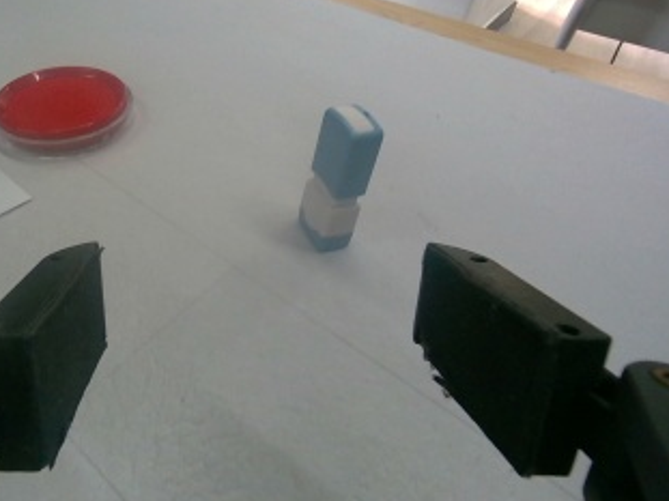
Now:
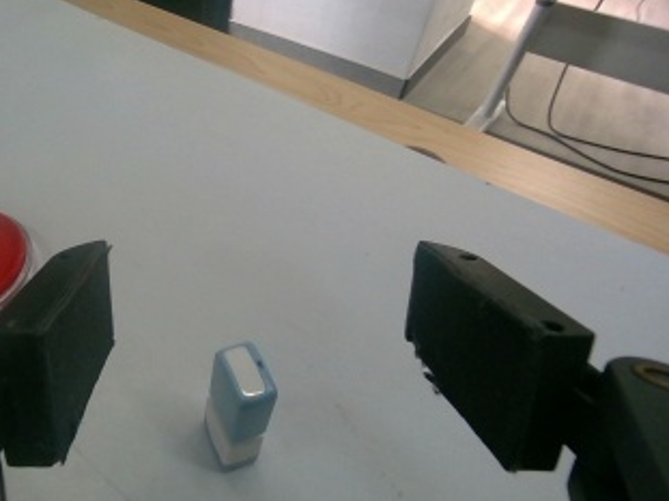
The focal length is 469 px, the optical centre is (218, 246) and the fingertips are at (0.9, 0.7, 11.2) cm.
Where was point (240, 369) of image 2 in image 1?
[350, 116]
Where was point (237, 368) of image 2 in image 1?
[348, 115]
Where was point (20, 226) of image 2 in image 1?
[125, 85]
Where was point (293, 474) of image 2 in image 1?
[382, 256]
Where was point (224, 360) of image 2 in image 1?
[335, 112]
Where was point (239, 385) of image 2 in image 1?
[350, 123]
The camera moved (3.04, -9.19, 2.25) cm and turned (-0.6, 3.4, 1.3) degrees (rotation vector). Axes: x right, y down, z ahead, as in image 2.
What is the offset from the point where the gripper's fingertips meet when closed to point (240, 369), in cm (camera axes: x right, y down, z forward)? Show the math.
Match in image 1: (350, 116)
Lens distortion: small
Corrected for the turn = (350, 116) rotated by (0.6, -3.4, -1.3) degrees = (318, 110)
Parallax in y = 110 − 369 = -259 px
Pixels from centre = 110 − 246 = -136 px
Depth = (focal length × move down − pixels from centre × move ahead) / parallax = (469 × (-9.19) − (-136) × 2.25) / (-259) = (-4310.11 − (-306)) / (-259) = -4004.11 / (-259) = 15.5 cm
Right of the camera = (x − centre x) × depth / focal length = (240 − 218) × 15.5 / 469 = 0.7 cm
Down from the camera = (y − centre y) × depth / focal length = (369 − 246) × 15.5 / 469 = 4.1 cm
Offset = (right, down, depth) − fingertips = (0.7, 4.1, 15.5) − (0.9, 0.7, 11.2) = (-0.2, 3.4, 4.3) cm
Is that point where the fingertips would close? no
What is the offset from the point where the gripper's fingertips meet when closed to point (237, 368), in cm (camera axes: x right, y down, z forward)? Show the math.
Match in image 1: (348, 115)
Lens distortion: small
Corrected for the turn = (348, 115) rotated by (0.6, -3.4, -1.3) degrees = (316, 109)
Parallax in y = 109 − 368 = -259 px
Pixels from centre = 109 − 246 = -137 px
Depth = (focal length × move down − pixels from centre × move ahead) / parallax = (469 × (-9.19) − (-137) × 2.25) / (-259) = (-4310.11 − (-308.25)) / (-259) = -4001.86 / (-259) = 15.5 cm
Right of the camera = (x − centre x) × depth / focal length = (237 − 218) × 15.5 / 469 = 0.6 cm
Down from the camera = (y − centre y) × depth / focal length = (368 − 246) × 15.5 / 469 = 4.0 cm
Offset = (right, down, depth) − fingertips = (0.6, 4.0, 15.5) − (0.9, 0.7, 11.2) = (-0.3, 3.3, 4.3) cm
Is that point where the fingertips would close? no
